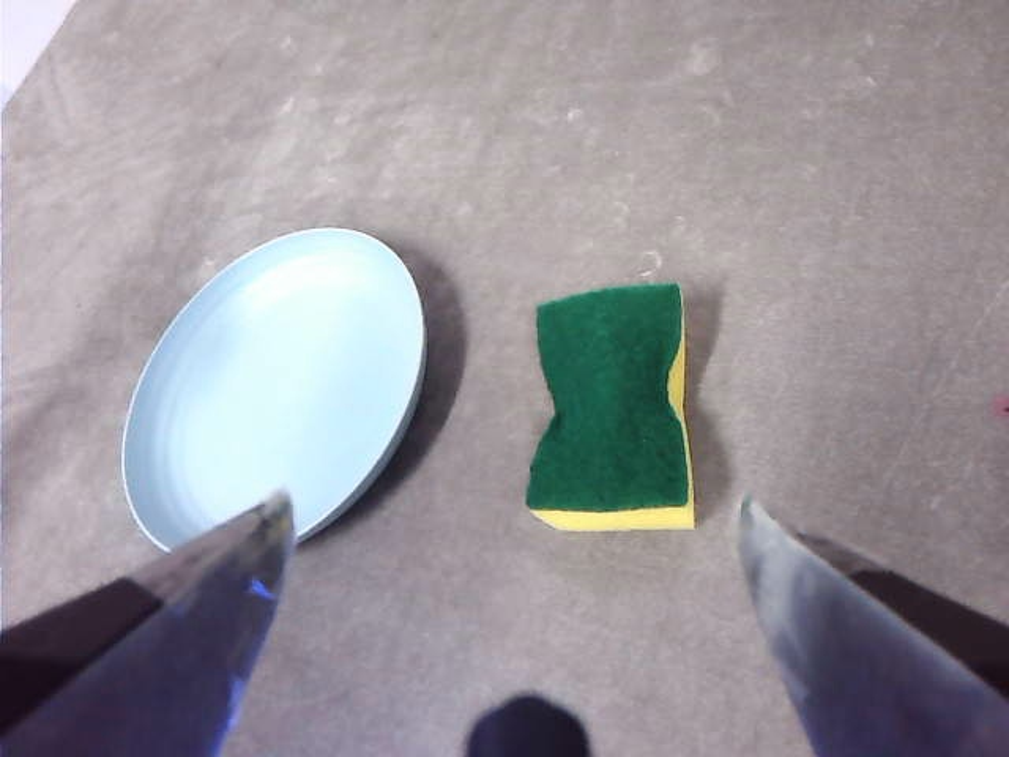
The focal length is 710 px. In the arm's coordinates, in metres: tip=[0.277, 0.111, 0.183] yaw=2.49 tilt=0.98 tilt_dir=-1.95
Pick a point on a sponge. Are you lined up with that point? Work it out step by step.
Sponge: at (614, 404)
Going straight down, the gripper lands at: (678, 672)
Gap right in the picture ~ -0.009 m
Gap up in the picture ~ 0.099 m
Picture right, in the arm's axes = (cos(yaw), sin(yaw)) = (cos(2.49), sin(2.49)) = (-0.795, 0.606)
Picture up, in the arm's axes = (-sin(yaw), cos(yaw)) = (-0.606, -0.795)
Move = gap right * picture right + gap up * picture up = -0.009 * (-0.795, 0.606) + 0.099 * (-0.606, -0.795) = (-0.053, -0.084) m
Target = tip + move = (0.277, 0.111) + (-0.053, -0.084) = (0.224, 0.027) m
Distance to move = sqrt((-0.053)**2 + (-0.084)**2) = 0.099 m
Lined up (within 0.02 m)? 0.099 >= 0.02, so no
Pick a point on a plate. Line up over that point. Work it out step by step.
Plate: at (276, 380)
Going straight down, the gripper lands at: (678, 672)
Gap right in the picture ~ -0.214 m
Gap up in the picture ~ 0.170 m
Picture right, in the arm's axes = (cos(yaw), sin(yaw)) = (cos(2.49), sin(2.49)) = (-0.795, 0.606)
Picture up, in the arm's axes = (-sin(yaw), cos(yaw)) = (-0.606, -0.795)
Move = gap right * picture right + gap up * picture up = -0.214 * (-0.795, 0.606) + 0.170 * (-0.606, -0.795) = (0.067, -0.265) m
Target = tip + move = (0.277, 0.111) + (0.067, -0.265) = (0.344, -0.154) m
Distance to move = sqrt(0.067**2 + (-0.265)**2) = 0.273 m
Already lined up (within 0.02 m)? 0.273 >= 0.02, so no
